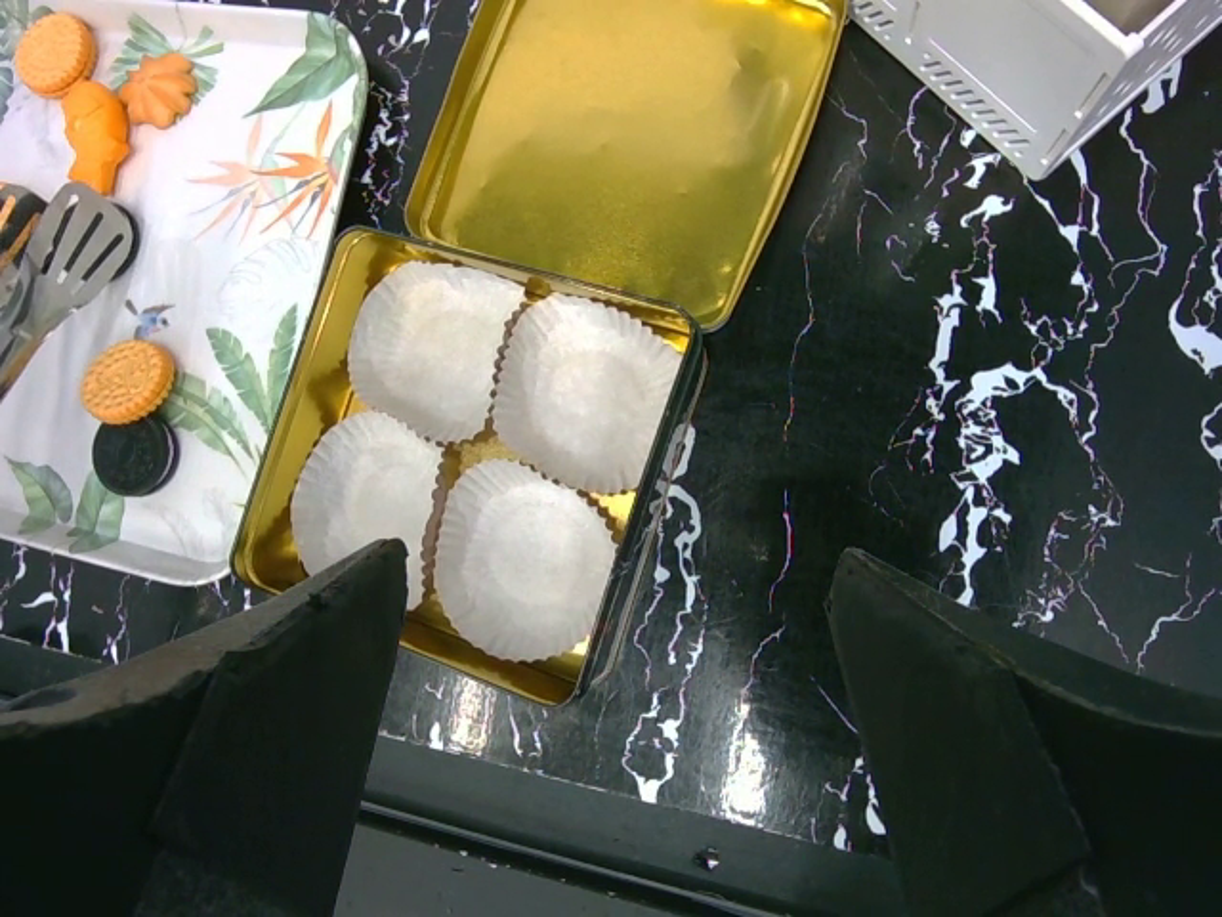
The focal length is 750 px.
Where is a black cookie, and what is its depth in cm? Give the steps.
Pixel: (134, 453)
Endpoints: (129, 425), (143, 496)
Span in pixels = √((143 - 129)² + (496 - 425)²) = 72 px
True span ≈ 3.8 cm
Depth = focal length × true span / span in pixels = 750 × 3.8 / 72 = 39.6 cm
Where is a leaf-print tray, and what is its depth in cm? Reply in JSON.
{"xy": [231, 191], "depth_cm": 40.3}
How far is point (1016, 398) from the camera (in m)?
0.32
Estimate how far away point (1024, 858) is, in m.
0.08
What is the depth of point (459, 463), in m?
0.34
